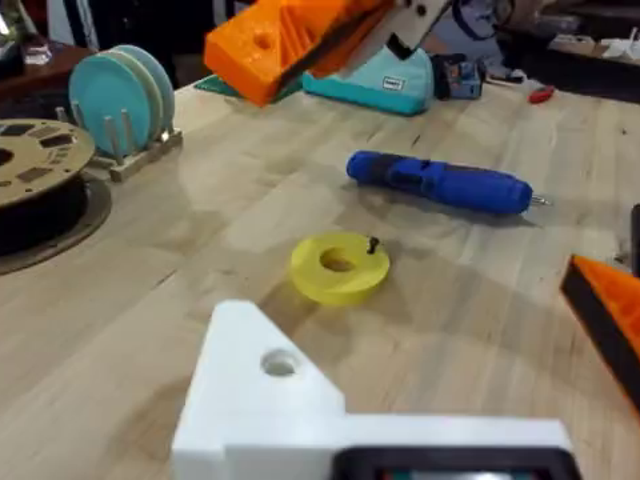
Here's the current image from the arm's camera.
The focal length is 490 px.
distance from camera to pixel (164, 83)? Tell me briefly. I'd estimate 59.8cm.
ok so pixel (442, 396) and the screw seen at (372, 247), which one is further away from the camera in this shot
Tell me briefly. The screw seen at (372, 247) sits farther back.
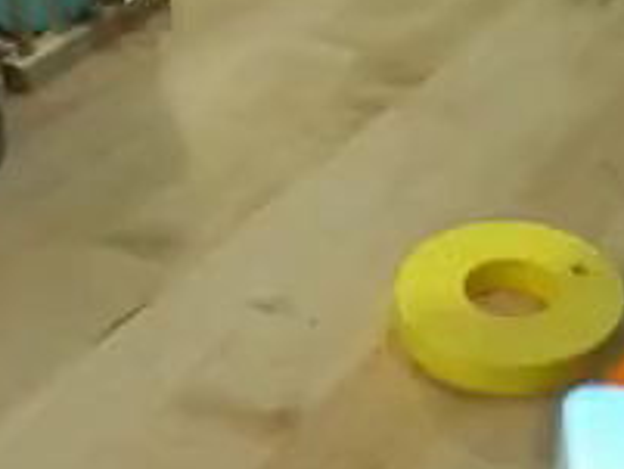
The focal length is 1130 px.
distance from camera to pixel (271, 181)? Tell me briefly. I'd estimate 52.7cm.
ok so pixel (57, 423) and the rack seen at (82, 35), which one is further away from the camera in this shot
Tell me briefly. The rack seen at (82, 35) sits farther back.
